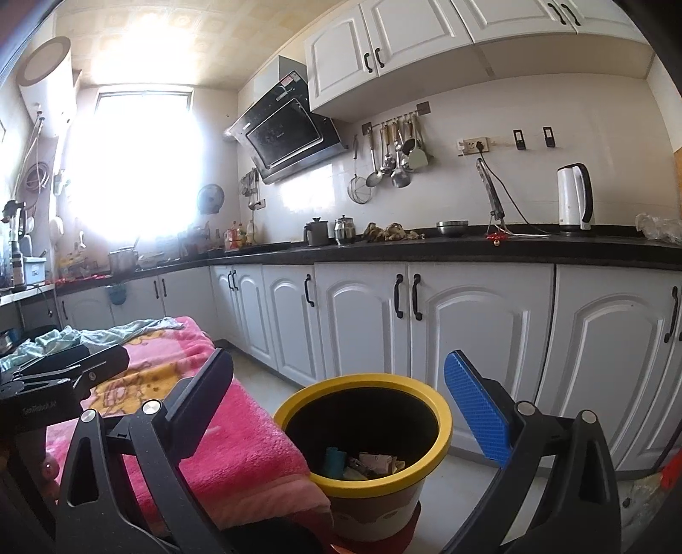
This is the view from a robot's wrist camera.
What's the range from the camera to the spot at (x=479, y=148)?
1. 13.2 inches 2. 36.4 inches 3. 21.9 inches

2

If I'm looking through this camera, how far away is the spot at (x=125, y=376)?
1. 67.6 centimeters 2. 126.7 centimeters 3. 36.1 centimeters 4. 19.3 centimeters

3

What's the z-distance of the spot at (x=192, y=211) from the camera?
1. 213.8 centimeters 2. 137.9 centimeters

1

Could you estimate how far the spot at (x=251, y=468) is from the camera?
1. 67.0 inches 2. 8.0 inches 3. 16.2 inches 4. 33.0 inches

2

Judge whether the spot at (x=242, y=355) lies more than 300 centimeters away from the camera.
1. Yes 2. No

2

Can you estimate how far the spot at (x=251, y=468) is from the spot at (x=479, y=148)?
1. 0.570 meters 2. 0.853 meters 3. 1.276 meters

3

